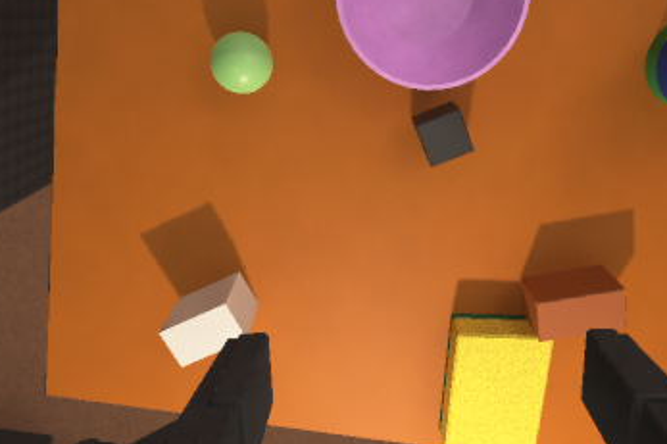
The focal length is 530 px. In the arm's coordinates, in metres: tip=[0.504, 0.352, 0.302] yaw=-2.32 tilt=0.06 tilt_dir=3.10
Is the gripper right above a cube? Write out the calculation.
Cube: pixel (443, 133)
Spot straight below the gripper: (378, 123)
Offset right in the picture ~ 0.042 m
Offset up in the picture ~ -0.002 m
Picture right, in the arm's axes = (cos(yaw), sin(yaw)) = (cos(-2.32), sin(-2.32)) = (-0.681, -0.732)
Picture up, in the arm's axes = (-sin(yaw), cos(yaw)) = (0.732, -0.681)
Move = offset right * picture right + offset up * picture up = 0.042 * (-0.681, -0.732) + (-0.002) * (0.732, -0.681) = (-0.030, -0.029) m
Target = tip + move = (0.504, 0.352) + (-0.030, -0.029) = (0.474, 0.323) m
Length of the move = sqrt((-0.030)**2 + (-0.029)**2) = 0.042 m
Lined up (within 0.02 m)? 0.042 >= 0.02, so no
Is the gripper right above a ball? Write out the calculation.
Ball: pixel (241, 62)
Spot straight below the gripper: (378, 123)
Offset right in the picture ~ -0.085 m
Offset up in the picture ~ 0.049 m
Picture right, in the arm's axes = (cos(yaw), sin(yaw)) = (cos(-2.32), sin(-2.32)) = (-0.681, -0.732)
Picture up, in the arm's axes = (-sin(yaw), cos(yaw)) = (0.732, -0.681)
Move = offset right * picture right + offset up * picture up = -0.085 * (-0.681, -0.732) + 0.049 * (0.732, -0.681) = (0.094, 0.029) m
Target = tip + move = (0.504, 0.352) + (0.094, 0.029) = (0.598, 0.381) m
Length of the move = sqrt(0.094**2 + 0.029**2) = 0.098 m
Lined up (within 0.02 m)? 0.098 >= 0.02, so no
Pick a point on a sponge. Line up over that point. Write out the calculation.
Sponge: pixel (493, 387)
Spot straight below the gripper: (378, 123)
Offset right in the picture ~ 0.084 m
Offset up in the picture ~ -0.205 m
Picture right, in the arm's axes = (cos(yaw), sin(yaw)) = (cos(-2.32), sin(-2.32)) = (-0.681, -0.732)
Picture up, in the arm's axes = (-sin(yaw), cos(yaw)) = (0.732, -0.681)
Move = offset right * picture right + offset up * picture up = 0.084 * (-0.681, -0.732) + (-0.205) * (0.732, -0.681) = (-0.207, 0.078) m
Target = tip + move = (0.504, 0.352) + (-0.207, 0.078) = (0.297, 0.430) m
Length of the move = sqrt((-0.207)**2 + 0.078**2) = 0.221 m
Lined up before the move (within 0.02 m)? 0.221 >= 0.02, so no
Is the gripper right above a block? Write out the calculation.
Block: pixel (208, 320)
Spot straight below the gripper: (378, 123)
Offset right in the picture ~ -0.122 m
Offset up in the picture ~ -0.127 m
Picture right, in the arm's axes = (cos(yaw), sin(yaw)) = (cos(-2.32), sin(-2.32)) = (-0.681, -0.732)
Picture up, in the arm's axes = (-sin(yaw), cos(yaw)) = (0.732, -0.681)
Move = offset right * picture right + offset up * picture up = -0.122 * (-0.681, -0.732) + (-0.127) * (0.732, -0.681) = (-0.010, 0.176) m
Target = tip + move = (0.504, 0.352) + (-0.010, 0.176) = (0.494, 0.528) m
Length of the move = sqrt((-0.010)**2 + 0.176**2) = 0.176 m
Lined up (within 0.02 m)? 0.176 >= 0.02, so no
